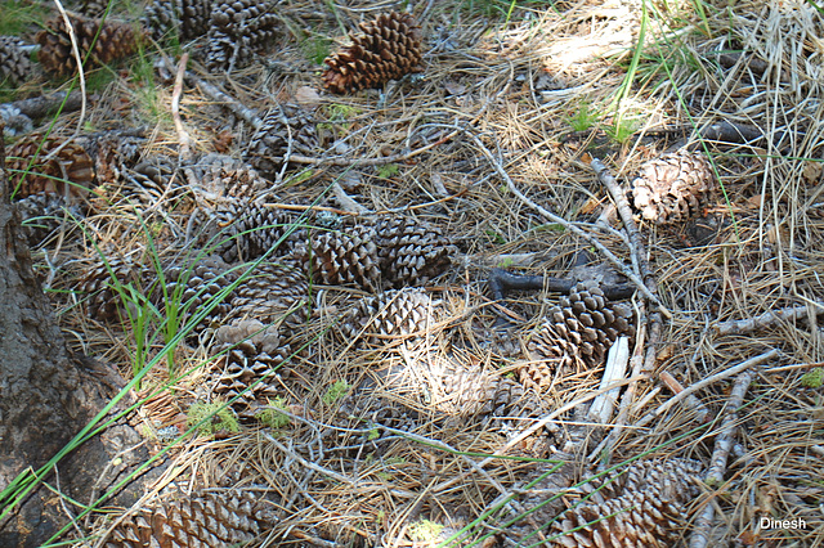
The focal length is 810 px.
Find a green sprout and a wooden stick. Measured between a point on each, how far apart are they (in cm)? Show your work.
Green sprout: pixel (213, 418), depth ≈ 83.4 cm
Wooden stick: pixel (707, 383), depth ≈ 81.4 cm
Gap across the image ≈ 50.1 cm
Depth gap = 83.4 - 81.4 = 2.0 cm
Straight-line distance = sqrt(gap across the image^2 + depth gap^2) = sqrt(50.1^2 + 2.0^2) = 50.1 cm
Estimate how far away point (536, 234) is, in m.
1.003
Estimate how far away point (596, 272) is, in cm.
93.8
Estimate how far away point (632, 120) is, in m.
1.060
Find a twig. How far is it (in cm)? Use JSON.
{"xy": [565, 224], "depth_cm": 98.3}
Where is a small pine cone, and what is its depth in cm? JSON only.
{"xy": [581, 328], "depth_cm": 86.7}
